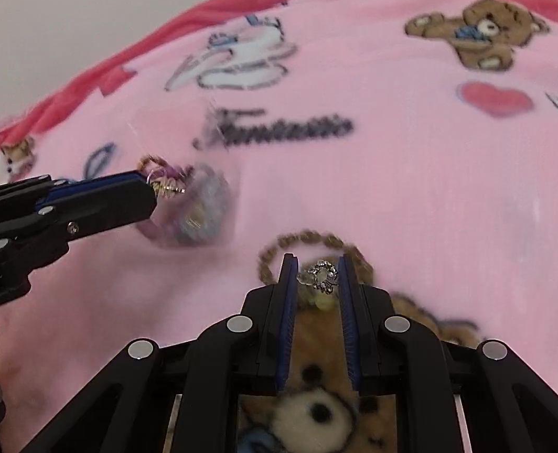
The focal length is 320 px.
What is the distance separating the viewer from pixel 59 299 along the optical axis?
23.8cm

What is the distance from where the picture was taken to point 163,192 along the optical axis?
0.855 ft

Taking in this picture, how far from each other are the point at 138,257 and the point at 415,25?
0.477 metres

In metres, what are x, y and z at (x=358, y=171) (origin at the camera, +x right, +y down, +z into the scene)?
(0.062, -0.043, 0.247)

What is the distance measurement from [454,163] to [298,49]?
26.5 cm

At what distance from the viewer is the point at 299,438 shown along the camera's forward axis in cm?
14.7

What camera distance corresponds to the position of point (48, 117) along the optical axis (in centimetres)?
47.6

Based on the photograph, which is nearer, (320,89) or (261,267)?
(261,267)

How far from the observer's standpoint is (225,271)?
230 mm

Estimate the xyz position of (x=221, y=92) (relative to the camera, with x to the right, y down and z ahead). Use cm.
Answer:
(-7.1, -15.4, 35.1)

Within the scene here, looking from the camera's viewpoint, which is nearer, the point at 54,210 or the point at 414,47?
the point at 54,210

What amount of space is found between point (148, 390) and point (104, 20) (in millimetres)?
841

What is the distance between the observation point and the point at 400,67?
0.319m

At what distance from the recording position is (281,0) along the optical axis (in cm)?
57.3

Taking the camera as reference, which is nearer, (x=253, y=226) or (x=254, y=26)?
(x=253, y=226)

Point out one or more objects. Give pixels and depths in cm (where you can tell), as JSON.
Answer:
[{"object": "brown bead bracelet", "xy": [313, 240]}, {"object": "small silver charm", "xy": [318, 275], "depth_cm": 20.8}]

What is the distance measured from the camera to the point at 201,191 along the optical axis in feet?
0.851

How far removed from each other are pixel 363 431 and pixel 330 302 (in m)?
0.082
